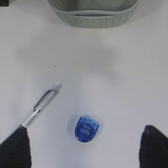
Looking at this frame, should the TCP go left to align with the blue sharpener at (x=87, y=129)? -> No
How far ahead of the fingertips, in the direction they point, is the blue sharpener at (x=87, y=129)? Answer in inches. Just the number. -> 9.1
